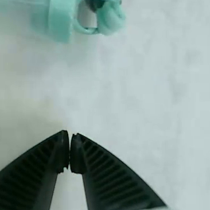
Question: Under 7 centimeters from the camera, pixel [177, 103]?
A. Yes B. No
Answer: B

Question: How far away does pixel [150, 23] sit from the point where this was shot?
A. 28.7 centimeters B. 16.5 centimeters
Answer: B

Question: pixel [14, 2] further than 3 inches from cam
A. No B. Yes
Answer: B

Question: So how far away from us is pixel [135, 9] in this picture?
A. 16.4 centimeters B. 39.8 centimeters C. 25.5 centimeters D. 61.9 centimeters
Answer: A

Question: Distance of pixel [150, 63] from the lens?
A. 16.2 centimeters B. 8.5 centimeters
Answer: A

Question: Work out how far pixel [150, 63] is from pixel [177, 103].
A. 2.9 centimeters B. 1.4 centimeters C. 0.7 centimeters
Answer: A

